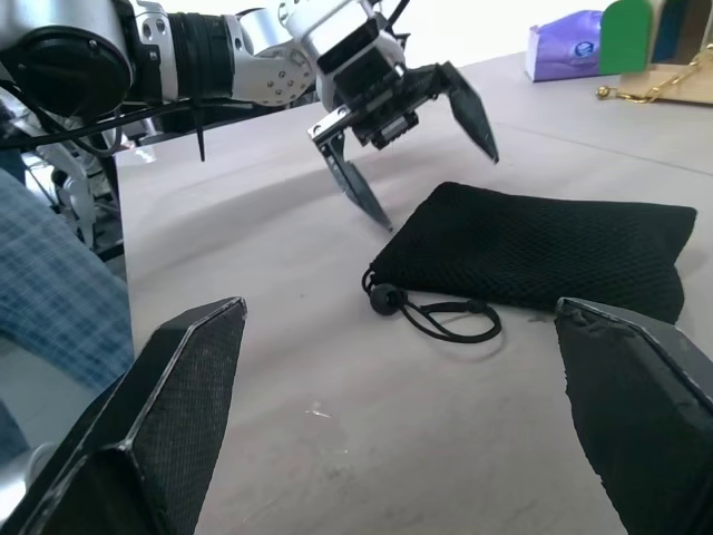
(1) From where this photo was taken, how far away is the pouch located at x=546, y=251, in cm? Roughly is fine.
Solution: About 23 centimetres.
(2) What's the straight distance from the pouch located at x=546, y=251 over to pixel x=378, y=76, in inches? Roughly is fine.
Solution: About 6 inches.
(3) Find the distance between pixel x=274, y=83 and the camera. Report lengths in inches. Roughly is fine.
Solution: About 12 inches.
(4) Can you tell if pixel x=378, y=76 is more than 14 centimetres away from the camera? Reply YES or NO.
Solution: YES.
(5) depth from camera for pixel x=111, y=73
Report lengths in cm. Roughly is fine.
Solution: About 25 centimetres.
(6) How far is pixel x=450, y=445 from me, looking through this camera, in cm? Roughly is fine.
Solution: About 16 centimetres.
